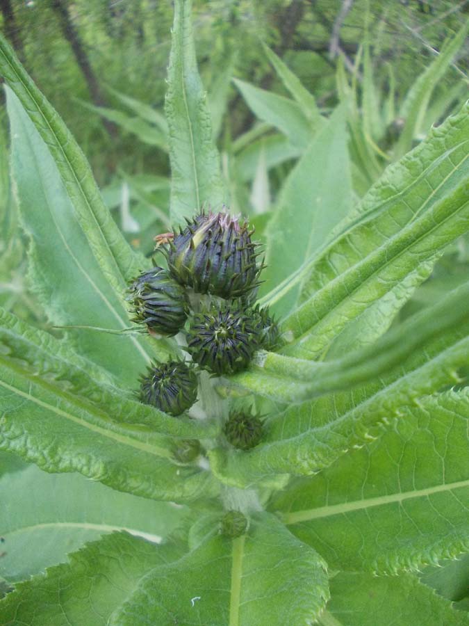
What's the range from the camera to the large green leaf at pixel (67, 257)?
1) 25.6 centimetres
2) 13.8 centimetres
1

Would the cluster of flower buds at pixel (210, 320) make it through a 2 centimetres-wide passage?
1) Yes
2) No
2

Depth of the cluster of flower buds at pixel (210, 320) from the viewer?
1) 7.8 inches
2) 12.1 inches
1

